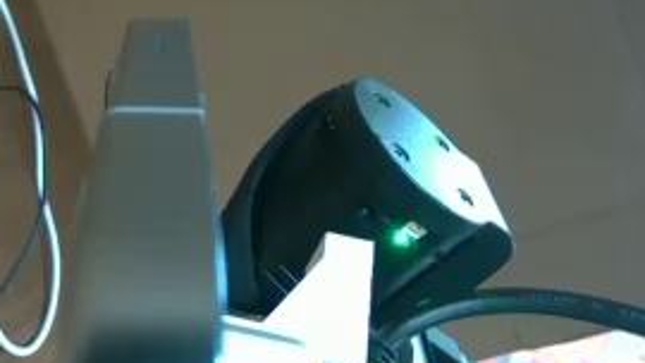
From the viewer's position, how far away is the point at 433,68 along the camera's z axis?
37.13 inches

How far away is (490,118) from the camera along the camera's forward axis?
3.113 ft

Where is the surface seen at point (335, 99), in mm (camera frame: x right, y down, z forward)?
(3, -24, 228)

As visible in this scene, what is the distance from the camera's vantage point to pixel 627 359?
2.46 meters

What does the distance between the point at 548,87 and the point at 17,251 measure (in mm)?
611

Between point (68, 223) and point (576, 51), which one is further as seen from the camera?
point (576, 51)

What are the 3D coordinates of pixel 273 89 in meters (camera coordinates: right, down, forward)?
(-0.063, -0.113, 0.958)

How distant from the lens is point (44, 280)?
0.76 metres

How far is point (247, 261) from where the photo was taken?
22.9 centimetres

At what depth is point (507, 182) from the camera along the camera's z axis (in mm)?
959

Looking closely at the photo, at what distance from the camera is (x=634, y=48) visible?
3.041 feet

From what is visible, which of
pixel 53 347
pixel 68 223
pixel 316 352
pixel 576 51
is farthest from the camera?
pixel 576 51

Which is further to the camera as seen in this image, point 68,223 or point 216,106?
point 216,106

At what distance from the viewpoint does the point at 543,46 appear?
3.060 ft

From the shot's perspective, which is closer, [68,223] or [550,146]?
[68,223]

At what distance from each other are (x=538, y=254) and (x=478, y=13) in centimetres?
28.7

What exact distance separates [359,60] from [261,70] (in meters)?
0.12

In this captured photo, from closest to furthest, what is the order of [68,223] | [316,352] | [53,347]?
[316,352], [53,347], [68,223]

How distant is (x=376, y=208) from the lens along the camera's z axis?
0.21m

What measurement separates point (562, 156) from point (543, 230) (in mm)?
88

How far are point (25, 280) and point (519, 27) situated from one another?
60.9 cm

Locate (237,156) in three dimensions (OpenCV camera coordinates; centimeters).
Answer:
(-10.9, -3.2, 97.4)
